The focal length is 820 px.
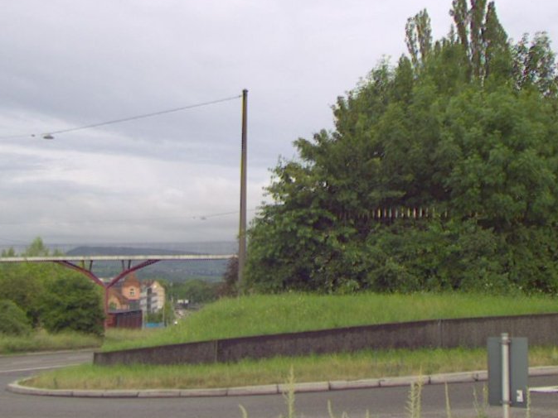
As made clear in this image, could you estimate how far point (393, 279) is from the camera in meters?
26.4

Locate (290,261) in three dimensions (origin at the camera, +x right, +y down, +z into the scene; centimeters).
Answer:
(39, 181, 2926)

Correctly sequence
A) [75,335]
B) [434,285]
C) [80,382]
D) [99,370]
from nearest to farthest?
[80,382] < [99,370] < [434,285] < [75,335]

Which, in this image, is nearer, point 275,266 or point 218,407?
point 218,407

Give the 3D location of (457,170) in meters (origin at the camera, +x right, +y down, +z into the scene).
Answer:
(5.48, -1.12, 25.98)

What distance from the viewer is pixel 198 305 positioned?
26.0 m

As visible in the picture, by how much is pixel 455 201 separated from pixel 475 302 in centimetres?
665

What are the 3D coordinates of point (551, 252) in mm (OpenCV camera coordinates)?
(8742, 1367, 26860)

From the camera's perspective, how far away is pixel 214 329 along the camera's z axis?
68.9ft

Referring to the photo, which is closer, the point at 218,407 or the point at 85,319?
the point at 218,407

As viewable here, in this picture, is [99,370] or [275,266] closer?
[99,370]

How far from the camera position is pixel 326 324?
19.1 metres

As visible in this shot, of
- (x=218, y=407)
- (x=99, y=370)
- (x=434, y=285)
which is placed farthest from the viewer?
(x=434, y=285)

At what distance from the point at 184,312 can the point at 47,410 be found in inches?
434

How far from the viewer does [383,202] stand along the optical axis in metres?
27.9

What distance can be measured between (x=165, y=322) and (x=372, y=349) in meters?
7.74

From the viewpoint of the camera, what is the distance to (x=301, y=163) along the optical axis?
95.4 ft

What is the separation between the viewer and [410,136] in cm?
2746

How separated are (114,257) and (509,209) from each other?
57512 millimetres

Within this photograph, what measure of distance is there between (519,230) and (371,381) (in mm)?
12285

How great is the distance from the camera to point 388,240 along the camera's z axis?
87.2ft

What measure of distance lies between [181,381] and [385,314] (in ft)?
17.5

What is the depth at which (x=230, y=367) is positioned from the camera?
17392 millimetres
